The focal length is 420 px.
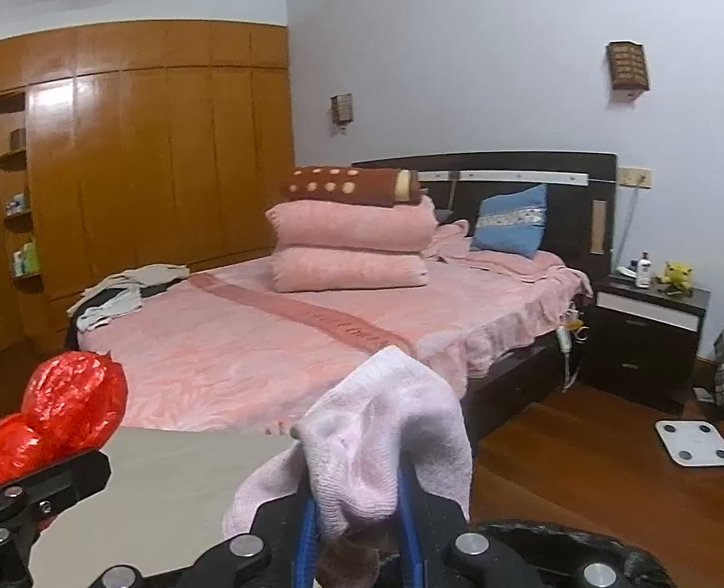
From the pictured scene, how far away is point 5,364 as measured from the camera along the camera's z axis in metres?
2.386

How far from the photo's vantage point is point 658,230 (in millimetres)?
1611

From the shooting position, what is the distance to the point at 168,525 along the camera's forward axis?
394mm

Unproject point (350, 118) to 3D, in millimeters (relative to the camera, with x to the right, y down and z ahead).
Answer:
(-84, -1386, 3123)

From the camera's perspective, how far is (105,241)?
282.8 cm

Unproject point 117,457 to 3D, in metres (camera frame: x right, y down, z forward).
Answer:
(-0.369, 0.232, 0.523)

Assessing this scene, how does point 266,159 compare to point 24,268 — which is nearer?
point 24,268

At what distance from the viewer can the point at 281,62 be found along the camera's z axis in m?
3.535

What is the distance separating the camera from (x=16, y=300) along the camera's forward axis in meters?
2.576

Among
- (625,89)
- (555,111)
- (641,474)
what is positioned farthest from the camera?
(555,111)

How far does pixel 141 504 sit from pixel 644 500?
1.283 m

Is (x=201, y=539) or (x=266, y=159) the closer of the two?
(x=201, y=539)

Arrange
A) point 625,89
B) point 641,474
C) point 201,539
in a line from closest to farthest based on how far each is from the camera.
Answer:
point 201,539, point 641,474, point 625,89

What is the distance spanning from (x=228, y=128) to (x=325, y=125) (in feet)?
2.711

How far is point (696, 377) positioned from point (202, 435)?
6.535 feet

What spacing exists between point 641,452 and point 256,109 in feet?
12.221

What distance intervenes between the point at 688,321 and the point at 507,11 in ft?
6.220

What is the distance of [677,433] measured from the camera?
120.3 cm

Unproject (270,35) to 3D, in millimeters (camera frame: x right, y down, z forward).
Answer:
(-830, -2480, 3406)

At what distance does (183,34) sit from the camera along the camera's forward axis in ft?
9.447

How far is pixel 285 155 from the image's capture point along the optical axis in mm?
3762

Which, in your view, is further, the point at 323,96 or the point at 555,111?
the point at 323,96

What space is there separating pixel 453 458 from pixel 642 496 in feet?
4.261
